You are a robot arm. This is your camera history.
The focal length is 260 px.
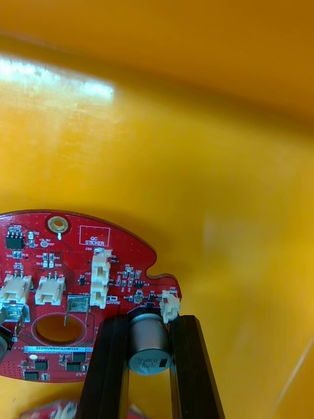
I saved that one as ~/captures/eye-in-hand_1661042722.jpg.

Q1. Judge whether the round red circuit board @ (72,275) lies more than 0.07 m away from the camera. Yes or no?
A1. yes

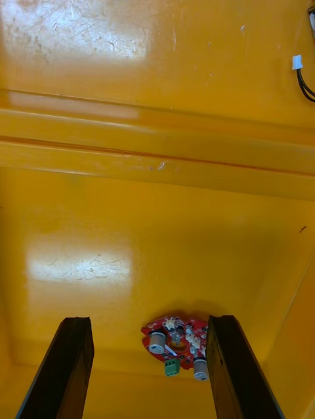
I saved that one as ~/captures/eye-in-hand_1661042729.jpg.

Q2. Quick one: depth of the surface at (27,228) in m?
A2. The surface at (27,228) sits about 0.234 m away.

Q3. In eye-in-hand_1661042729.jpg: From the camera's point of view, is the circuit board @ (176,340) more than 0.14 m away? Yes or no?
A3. yes

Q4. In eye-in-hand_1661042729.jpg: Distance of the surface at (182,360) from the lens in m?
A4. The camera is 0.290 m from the surface at (182,360).

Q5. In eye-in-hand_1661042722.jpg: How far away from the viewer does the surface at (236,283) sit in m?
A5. Close to 0.122 m.

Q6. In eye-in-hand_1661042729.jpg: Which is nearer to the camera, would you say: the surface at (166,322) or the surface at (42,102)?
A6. Going with the surface at (42,102).

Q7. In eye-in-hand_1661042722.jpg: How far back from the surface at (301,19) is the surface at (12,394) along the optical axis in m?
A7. Estimated 0.043 m.

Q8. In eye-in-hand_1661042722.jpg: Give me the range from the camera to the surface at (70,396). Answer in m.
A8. Around 0.136 m.

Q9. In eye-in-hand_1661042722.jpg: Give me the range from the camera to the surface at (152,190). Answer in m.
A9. About 0.103 m.

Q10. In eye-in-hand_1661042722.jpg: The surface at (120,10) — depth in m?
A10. Depth: 0.084 m.

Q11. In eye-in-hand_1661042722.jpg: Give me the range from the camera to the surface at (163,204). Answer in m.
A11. 0.105 m, roughly.

